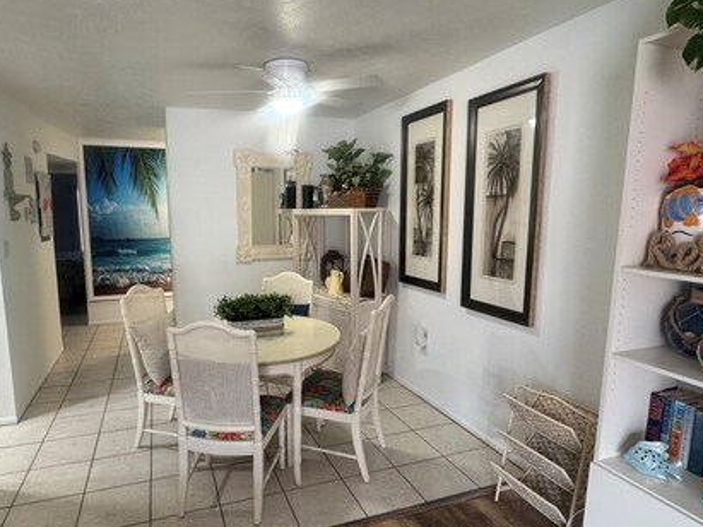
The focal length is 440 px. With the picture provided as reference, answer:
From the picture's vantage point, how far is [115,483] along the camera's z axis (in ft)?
7.25

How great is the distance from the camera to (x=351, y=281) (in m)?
3.26

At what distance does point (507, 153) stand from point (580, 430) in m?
1.43

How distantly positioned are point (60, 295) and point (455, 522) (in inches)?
219

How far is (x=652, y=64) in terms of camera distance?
1558mm

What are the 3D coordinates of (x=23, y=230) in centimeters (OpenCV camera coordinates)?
(-253, -25, 315)

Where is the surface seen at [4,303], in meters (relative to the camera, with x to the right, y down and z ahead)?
(-2.30, 0.27, 2.67)

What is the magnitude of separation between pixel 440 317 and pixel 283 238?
1.59 meters

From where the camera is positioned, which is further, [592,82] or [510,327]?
[510,327]

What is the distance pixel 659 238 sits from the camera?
159 cm

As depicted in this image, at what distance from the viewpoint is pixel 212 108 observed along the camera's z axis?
11.7 ft

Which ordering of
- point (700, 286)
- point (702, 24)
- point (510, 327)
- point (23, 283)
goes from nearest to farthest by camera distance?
point (702, 24), point (700, 286), point (510, 327), point (23, 283)

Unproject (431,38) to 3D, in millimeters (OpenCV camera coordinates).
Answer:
(383, -1121, 2328)

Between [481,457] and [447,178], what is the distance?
5.67ft

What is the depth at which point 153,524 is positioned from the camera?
1938mm

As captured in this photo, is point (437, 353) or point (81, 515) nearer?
point (81, 515)

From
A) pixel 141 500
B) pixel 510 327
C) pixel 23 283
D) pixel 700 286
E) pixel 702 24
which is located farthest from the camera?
pixel 23 283

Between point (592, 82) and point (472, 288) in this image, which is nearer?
point (592, 82)

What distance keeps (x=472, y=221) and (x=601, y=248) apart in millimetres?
803

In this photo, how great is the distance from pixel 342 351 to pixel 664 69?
2.34 meters

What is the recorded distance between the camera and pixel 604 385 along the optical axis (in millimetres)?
1684

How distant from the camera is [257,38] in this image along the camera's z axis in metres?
2.16

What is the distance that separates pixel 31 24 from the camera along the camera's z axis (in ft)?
6.21
